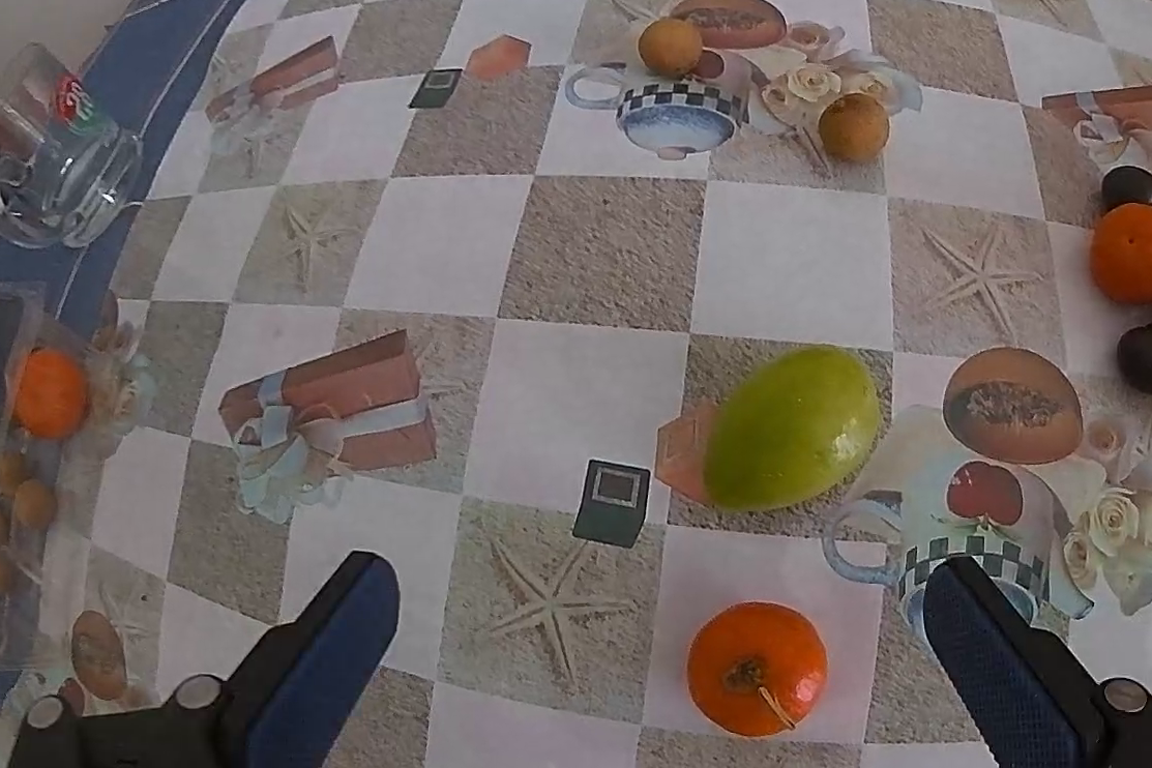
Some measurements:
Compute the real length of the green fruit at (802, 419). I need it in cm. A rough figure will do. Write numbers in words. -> five centimetres
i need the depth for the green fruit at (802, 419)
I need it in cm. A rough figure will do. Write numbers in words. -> sixteen centimetres
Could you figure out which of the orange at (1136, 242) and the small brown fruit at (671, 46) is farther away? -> the small brown fruit
